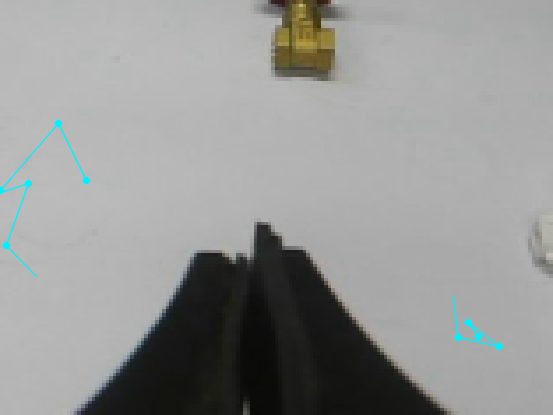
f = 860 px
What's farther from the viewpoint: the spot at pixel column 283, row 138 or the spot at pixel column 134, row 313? The spot at pixel column 283, row 138
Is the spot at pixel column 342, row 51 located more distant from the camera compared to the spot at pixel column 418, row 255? Yes
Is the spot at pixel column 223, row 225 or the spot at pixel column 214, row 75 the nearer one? The spot at pixel column 223, row 225
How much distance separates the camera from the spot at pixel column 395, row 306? 15.6 inches
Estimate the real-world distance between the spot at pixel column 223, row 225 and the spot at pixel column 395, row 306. 3.5 inches
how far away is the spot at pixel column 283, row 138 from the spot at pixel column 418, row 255 3.8 inches
